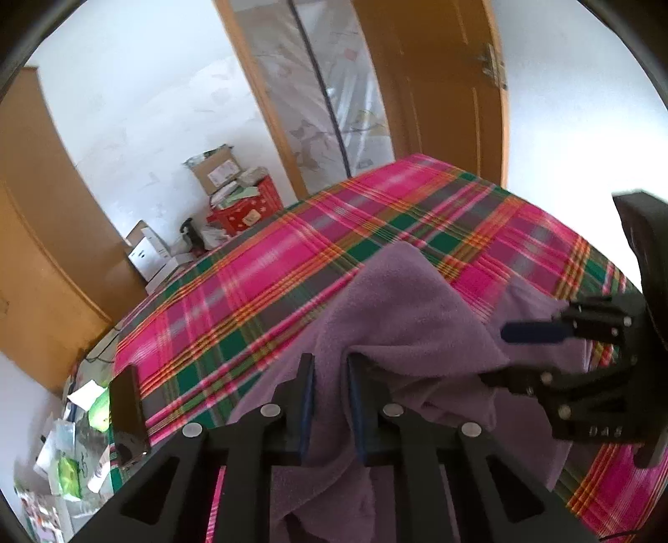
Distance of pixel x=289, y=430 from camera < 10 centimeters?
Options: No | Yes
Yes
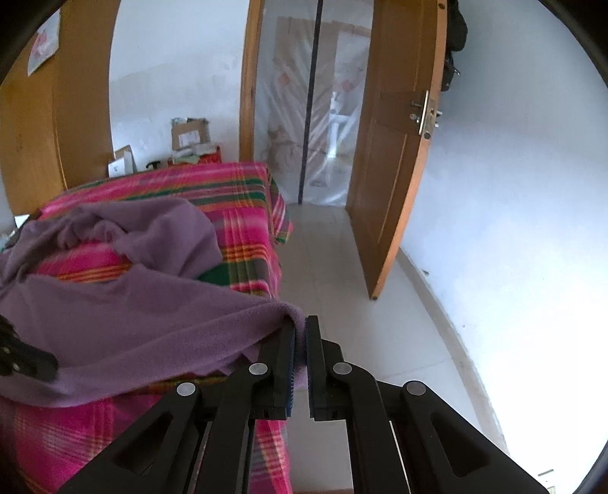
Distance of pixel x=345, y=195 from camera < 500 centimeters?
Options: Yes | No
Yes
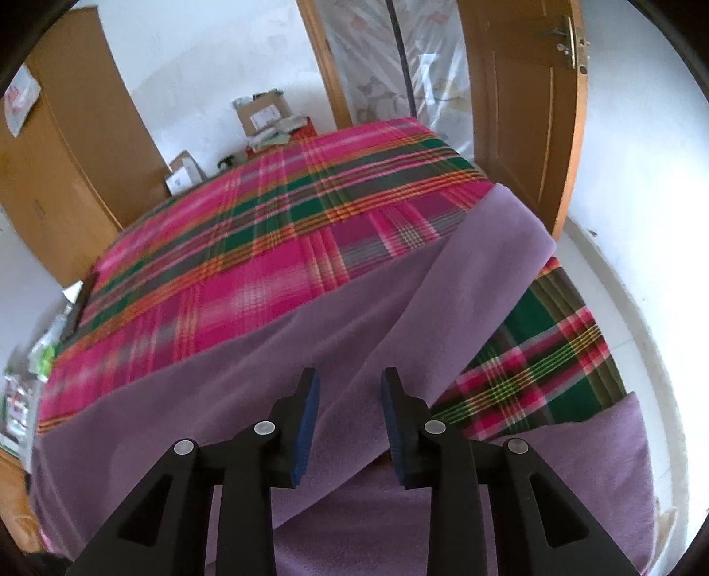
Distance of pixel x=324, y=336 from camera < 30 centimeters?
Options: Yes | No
Yes
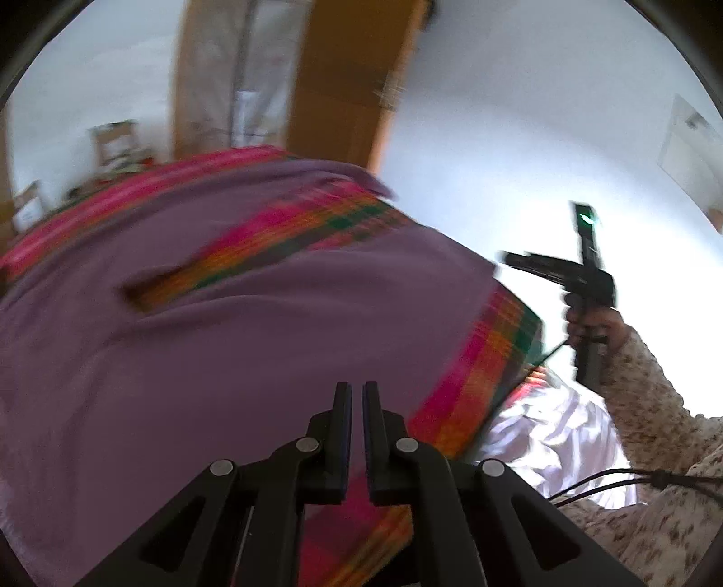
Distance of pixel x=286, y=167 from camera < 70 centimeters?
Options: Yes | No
Yes
